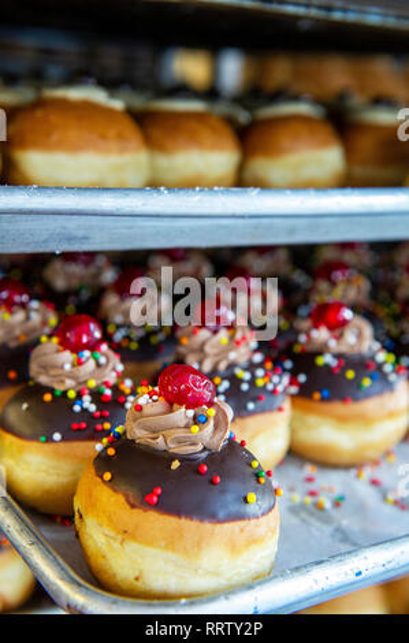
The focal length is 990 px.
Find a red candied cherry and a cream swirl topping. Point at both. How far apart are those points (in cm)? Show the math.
Red candied cherry: at (186, 386), depth ≈ 36.1 cm
Cream swirl topping: at (178, 426), depth ≈ 36.1 cm
Gap in the image plane ≈ 1.5 cm
Depth gap = 36.1 − 36.1 = 0.0 cm
Straight-line distance = √(gap in the image plane² + depth gap²) = √(1.5² + 0.0²) = 1.5 cm
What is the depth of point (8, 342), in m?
0.46
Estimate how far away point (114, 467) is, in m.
0.36
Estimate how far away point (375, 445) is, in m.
0.47
